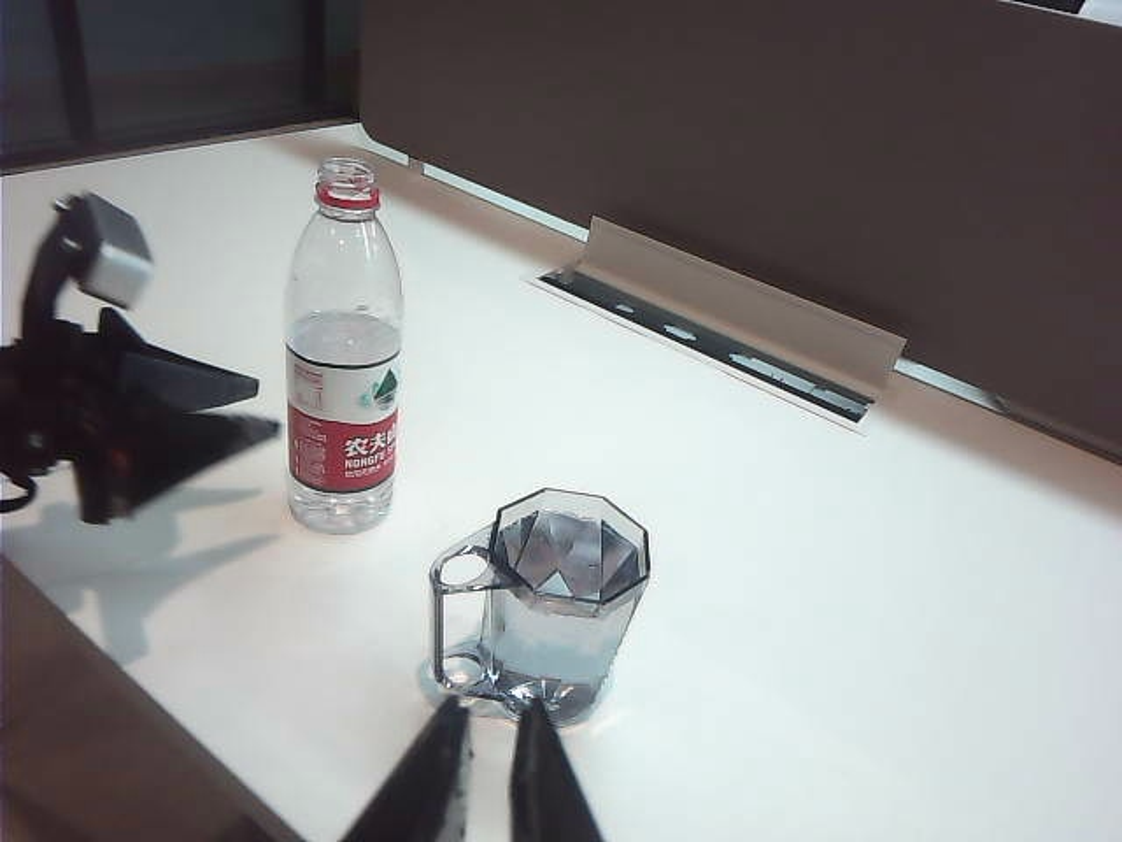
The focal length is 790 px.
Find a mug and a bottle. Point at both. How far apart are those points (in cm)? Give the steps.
Mug: at (567, 574), depth ≈ 42.2 cm
Bottle: at (344, 285), depth ≈ 41.4 cm
Difference in the image plane ≈ 19.1 cm
Depth difference = 42.2 - 41.4 = 0.8 cm
Total distance = √(difference in the image plane² + depth difference²) = √(19.1² + 0.8²) = 19.1 cm
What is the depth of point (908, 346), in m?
0.827
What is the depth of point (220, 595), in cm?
45.7
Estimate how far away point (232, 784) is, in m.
0.372
